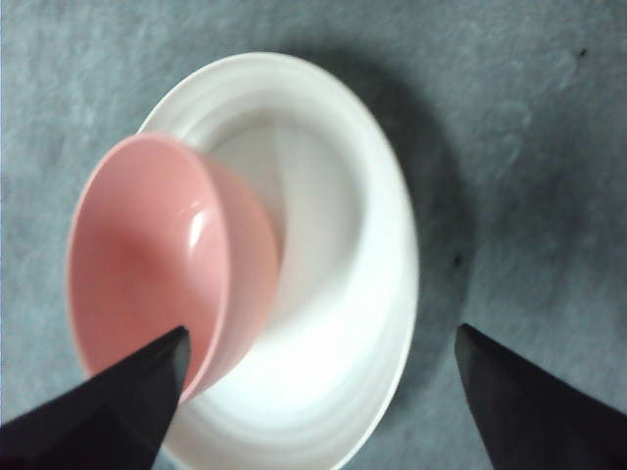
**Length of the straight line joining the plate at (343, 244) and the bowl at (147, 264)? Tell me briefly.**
Close to 12.3 cm.

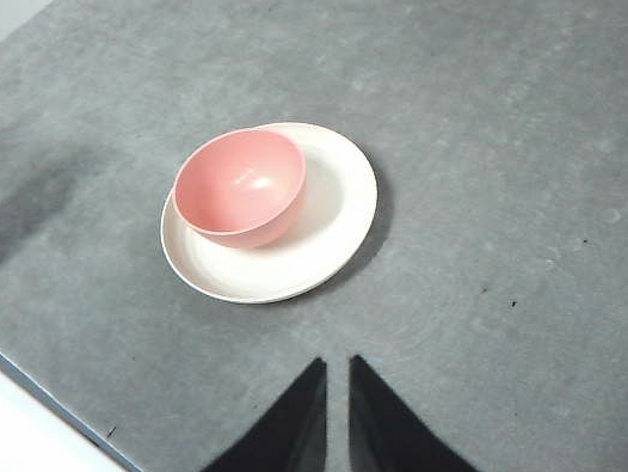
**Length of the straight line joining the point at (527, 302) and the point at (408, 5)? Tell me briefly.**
Close to 40.3 cm.

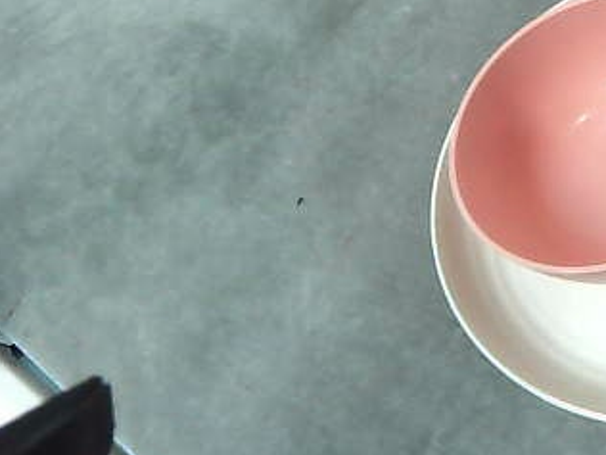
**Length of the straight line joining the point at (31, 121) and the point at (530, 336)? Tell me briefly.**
Close to 41.9 cm.

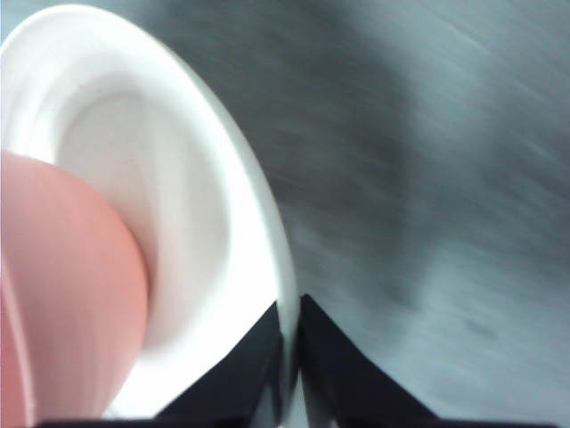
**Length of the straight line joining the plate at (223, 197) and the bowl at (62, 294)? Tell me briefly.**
Close to 5.4 cm.

